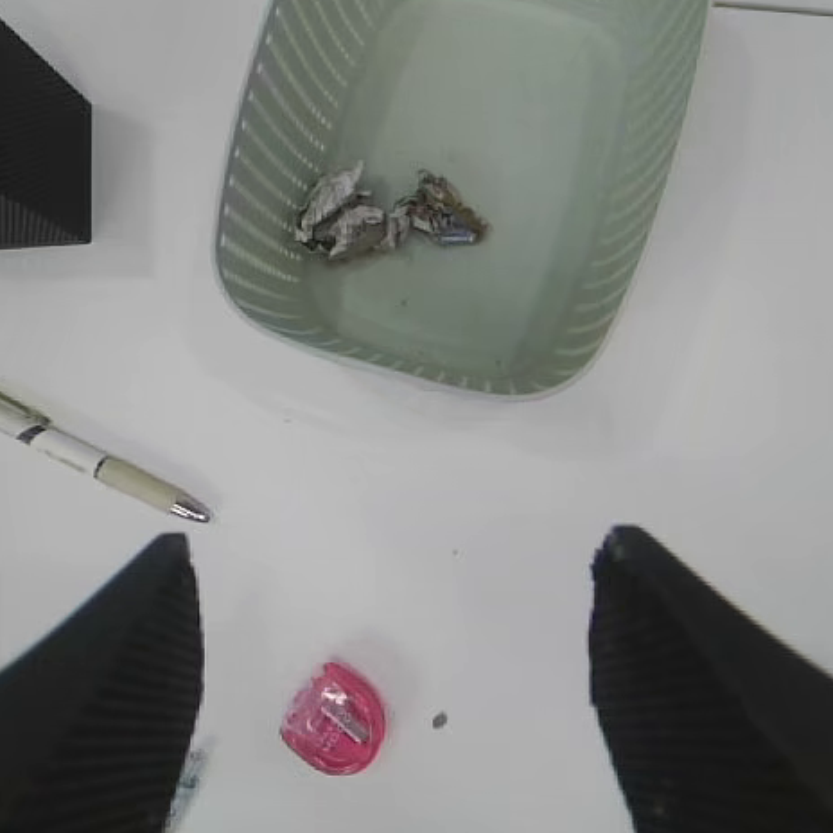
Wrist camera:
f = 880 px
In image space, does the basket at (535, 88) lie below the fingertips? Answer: no
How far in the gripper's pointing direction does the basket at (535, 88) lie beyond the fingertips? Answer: about 32.4 cm
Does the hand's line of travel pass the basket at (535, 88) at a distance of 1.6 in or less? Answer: no
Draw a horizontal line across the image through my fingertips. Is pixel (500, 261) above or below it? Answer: above
